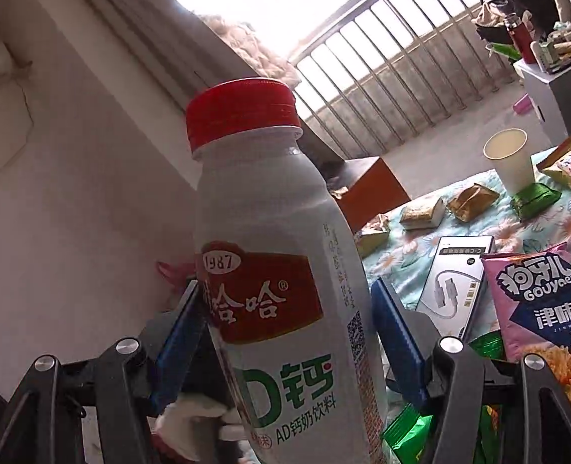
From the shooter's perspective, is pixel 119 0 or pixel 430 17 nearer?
pixel 119 0

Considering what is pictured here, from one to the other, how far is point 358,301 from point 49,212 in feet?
5.567

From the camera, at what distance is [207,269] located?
0.304 ft

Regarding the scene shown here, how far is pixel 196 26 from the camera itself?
1.185m

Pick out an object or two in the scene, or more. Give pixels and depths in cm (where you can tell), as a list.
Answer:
- white bottle (291, 310): 8.6 cm
- pink bag (561, 330)

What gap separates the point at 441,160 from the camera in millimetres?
1621

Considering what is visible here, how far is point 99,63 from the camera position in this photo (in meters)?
1.142

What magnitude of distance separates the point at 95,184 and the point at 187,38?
906 millimetres

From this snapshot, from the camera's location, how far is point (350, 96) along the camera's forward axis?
7.283 ft

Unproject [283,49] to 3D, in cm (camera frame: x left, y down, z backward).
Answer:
(1.5, -141.8, -210.2)

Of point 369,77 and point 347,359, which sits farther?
point 369,77

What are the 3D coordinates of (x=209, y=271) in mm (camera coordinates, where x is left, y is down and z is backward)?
(23, 12, -92)

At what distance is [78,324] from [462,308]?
5.104ft

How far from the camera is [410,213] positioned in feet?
1.709

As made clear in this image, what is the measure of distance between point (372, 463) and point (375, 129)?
2.499 m

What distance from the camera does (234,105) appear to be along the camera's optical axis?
0.295 feet

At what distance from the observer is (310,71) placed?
220.4cm

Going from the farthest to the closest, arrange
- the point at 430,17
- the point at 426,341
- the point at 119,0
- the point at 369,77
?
1. the point at 369,77
2. the point at 430,17
3. the point at 119,0
4. the point at 426,341
